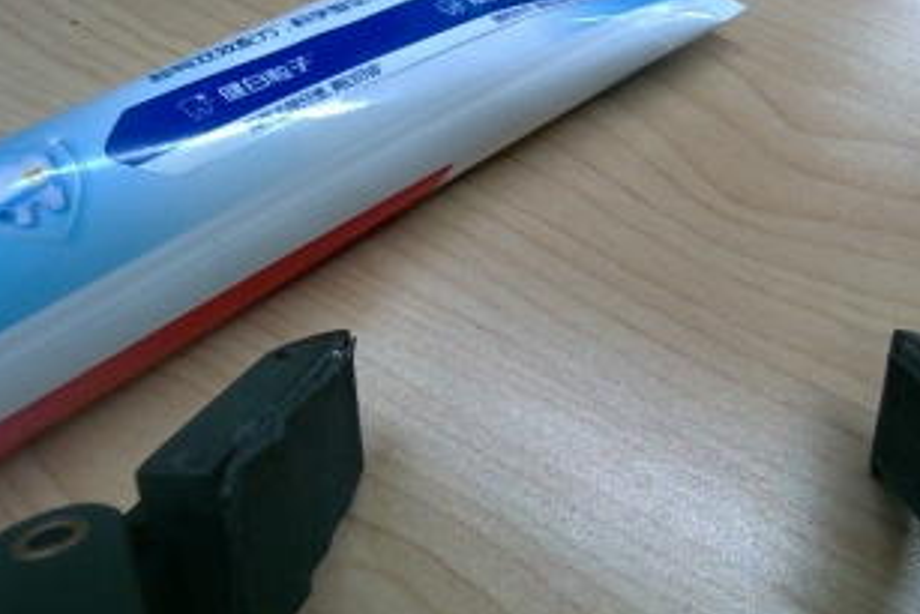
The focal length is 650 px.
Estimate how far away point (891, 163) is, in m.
0.13
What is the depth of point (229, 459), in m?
0.06
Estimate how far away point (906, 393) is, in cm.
8.1
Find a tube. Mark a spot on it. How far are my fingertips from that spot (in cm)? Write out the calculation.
Where the fingertips would meet: pixel (610, 366), depth: about 11.2 cm
Tube: pixel (268, 136), depth: about 10.0 cm
Forward = object depth - fingertip depth = 10.0 - 11.2 = -1.2 cm
Right of the fingertips: about -5.4 cm
Down from the fingertips: about -3.6 cm
Total distance = sqrt(forward^2 + right^2 + down^2) = sqrt((-1.2)^2 + (-5.4)^2 + (-3.6)^2) = 6.6 cm
